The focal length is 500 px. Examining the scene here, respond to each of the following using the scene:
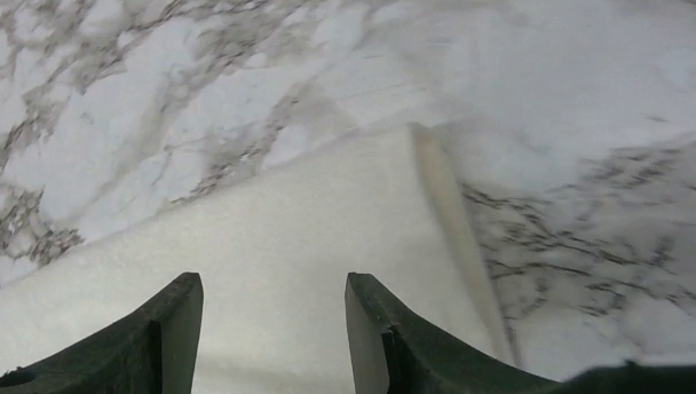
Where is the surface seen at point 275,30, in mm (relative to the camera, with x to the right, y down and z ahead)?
(-37, -84, 252)

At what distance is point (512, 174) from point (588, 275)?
4.7 centimetres

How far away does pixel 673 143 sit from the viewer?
183 millimetres

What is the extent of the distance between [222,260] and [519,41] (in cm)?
18.1

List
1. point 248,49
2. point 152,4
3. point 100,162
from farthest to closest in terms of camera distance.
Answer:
point 100,162 → point 152,4 → point 248,49

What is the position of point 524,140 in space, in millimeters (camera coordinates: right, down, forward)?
(69, -22, 204)

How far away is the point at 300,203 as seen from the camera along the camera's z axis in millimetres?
249

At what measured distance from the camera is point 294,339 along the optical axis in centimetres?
25.3

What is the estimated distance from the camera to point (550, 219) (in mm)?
200

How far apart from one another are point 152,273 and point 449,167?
19.2cm

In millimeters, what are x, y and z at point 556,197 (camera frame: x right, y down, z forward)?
(80, 0, 199)

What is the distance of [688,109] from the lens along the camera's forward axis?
0.595 ft

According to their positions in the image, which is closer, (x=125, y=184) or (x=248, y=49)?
(x=248, y=49)

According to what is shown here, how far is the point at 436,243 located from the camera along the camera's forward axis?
0.220 m

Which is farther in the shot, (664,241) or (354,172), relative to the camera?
(354,172)

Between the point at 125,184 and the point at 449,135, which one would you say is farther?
the point at 125,184

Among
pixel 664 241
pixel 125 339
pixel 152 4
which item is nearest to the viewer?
pixel 125 339

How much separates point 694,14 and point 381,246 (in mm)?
140

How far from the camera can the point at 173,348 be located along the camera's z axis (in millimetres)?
105

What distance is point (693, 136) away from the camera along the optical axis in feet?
0.594

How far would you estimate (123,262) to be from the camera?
309mm

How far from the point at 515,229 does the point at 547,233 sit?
0.039 ft
